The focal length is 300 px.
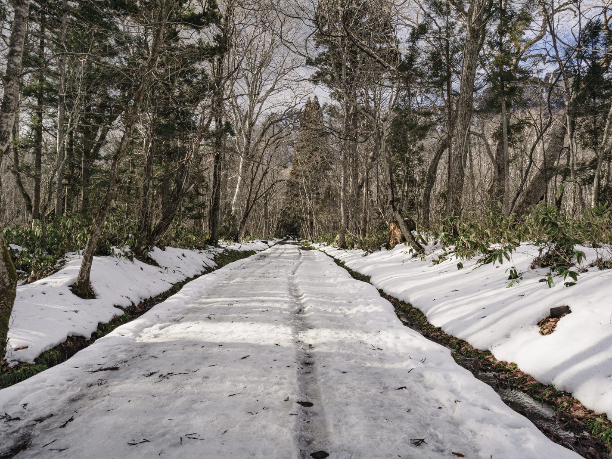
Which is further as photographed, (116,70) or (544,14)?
(544,14)

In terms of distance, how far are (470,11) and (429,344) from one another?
8.79m

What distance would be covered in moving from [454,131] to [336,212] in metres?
27.1

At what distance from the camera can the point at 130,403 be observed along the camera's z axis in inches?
87.9

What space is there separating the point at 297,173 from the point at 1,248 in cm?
3174

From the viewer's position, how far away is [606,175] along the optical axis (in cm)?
1535

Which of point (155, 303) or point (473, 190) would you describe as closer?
point (155, 303)

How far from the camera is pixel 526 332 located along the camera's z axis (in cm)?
345

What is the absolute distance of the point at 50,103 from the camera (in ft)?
38.0

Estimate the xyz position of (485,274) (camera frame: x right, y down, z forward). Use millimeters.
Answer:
(3289, 820, 5547)

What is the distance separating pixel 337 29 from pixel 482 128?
1035 cm

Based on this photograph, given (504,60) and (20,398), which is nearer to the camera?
(20,398)

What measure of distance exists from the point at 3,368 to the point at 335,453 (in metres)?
3.22

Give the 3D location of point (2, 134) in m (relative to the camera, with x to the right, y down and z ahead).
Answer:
(-2.56, -0.80, 2.44)

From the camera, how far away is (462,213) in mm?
9375

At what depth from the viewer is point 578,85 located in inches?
481

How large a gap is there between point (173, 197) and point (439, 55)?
1243 cm

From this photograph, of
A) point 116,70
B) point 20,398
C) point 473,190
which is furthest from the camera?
point 473,190

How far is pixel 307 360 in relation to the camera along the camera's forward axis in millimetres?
3070

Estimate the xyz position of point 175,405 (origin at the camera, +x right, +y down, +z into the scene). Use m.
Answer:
(-0.98, 1.32, 2.20)

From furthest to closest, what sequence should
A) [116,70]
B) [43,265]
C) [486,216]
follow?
[486,216]
[43,265]
[116,70]

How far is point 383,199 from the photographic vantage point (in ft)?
69.9

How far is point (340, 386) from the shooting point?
257 cm
